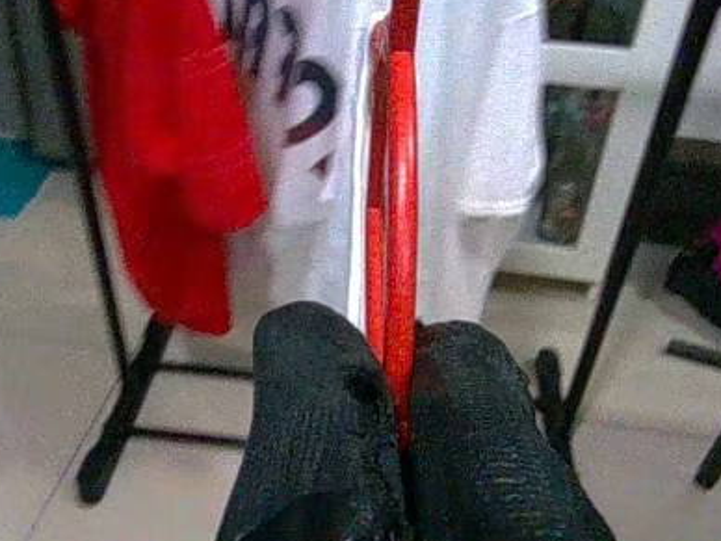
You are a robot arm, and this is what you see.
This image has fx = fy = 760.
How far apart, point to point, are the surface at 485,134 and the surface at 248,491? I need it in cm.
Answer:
61.6 cm
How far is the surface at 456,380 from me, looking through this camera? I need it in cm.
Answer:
7.8 cm
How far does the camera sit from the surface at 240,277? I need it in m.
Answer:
0.895 m
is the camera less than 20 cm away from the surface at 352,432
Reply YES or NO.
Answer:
YES
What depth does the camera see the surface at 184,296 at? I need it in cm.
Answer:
91.0 cm
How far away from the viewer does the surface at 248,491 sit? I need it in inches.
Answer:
2.5 in
